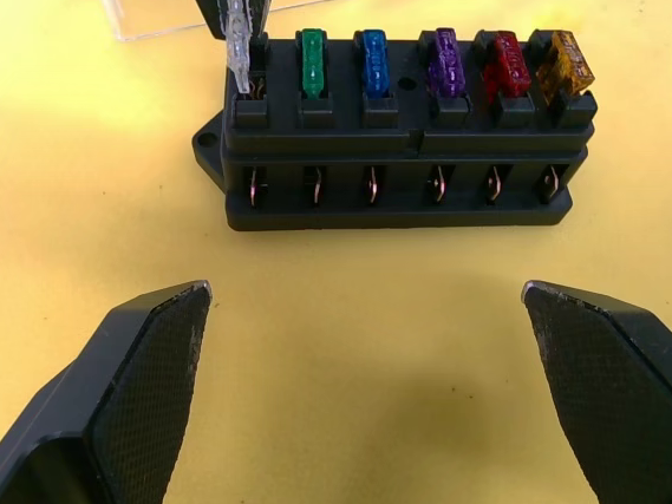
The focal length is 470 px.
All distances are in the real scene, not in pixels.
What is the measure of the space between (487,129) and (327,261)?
0.171 ft

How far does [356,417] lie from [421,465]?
0.055 ft

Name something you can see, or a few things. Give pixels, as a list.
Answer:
- clear cover [169,2]

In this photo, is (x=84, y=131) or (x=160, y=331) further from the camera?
(x=84, y=131)

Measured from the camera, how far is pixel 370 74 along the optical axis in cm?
11.3

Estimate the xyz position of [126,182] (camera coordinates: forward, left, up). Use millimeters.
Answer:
(132, 60, 20)

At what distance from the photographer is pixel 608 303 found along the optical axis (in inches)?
3.07

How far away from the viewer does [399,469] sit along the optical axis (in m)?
0.097

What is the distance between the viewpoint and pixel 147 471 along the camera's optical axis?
0.068 m

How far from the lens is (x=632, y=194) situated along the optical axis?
0.463ft

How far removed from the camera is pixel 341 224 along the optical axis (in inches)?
4.98

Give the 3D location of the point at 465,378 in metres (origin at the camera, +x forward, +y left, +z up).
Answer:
(0.107, -0.030, -0.029)

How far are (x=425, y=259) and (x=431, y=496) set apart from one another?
2.29 inches

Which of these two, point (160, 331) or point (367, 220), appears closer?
point (160, 331)

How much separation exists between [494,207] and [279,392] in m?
0.075

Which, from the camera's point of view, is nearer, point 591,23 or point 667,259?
point 667,259

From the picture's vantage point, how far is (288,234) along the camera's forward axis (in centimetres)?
12.8

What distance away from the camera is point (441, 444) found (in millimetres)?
100
